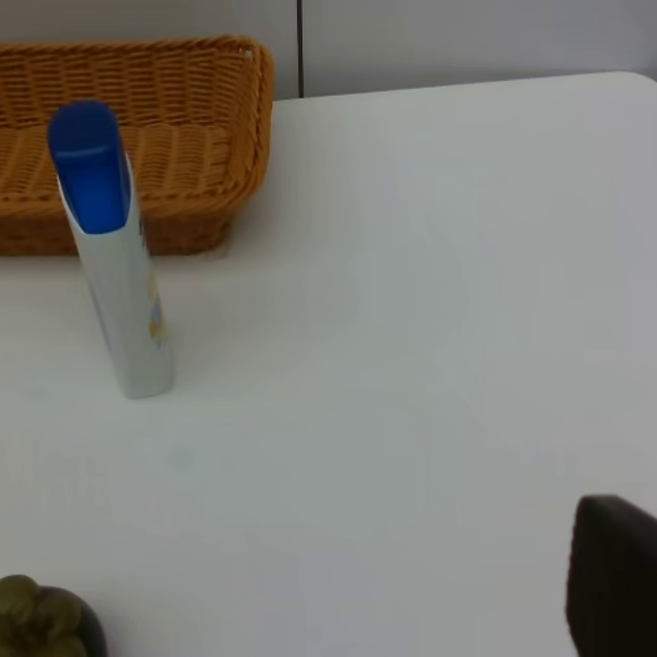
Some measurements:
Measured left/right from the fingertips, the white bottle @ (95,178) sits 2.2 inches left.
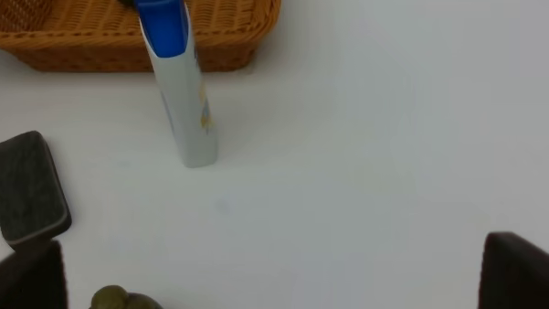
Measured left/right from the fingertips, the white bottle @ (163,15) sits 2.2 inches left.
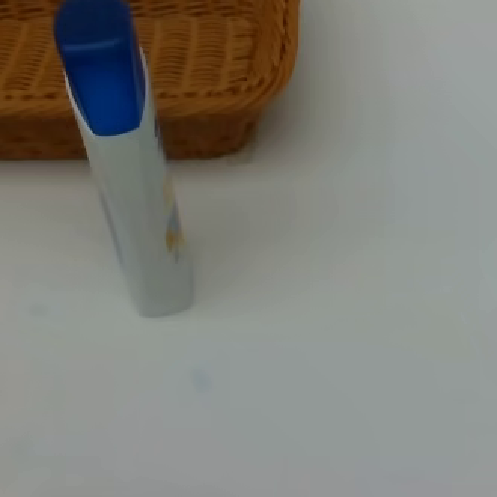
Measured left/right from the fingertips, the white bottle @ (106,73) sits 2.2 inches left.
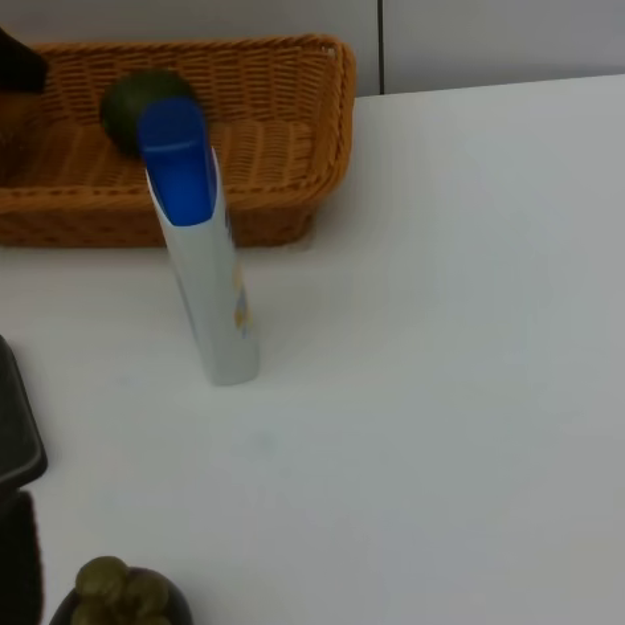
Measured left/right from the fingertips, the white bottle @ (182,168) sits 2.2 inches left.
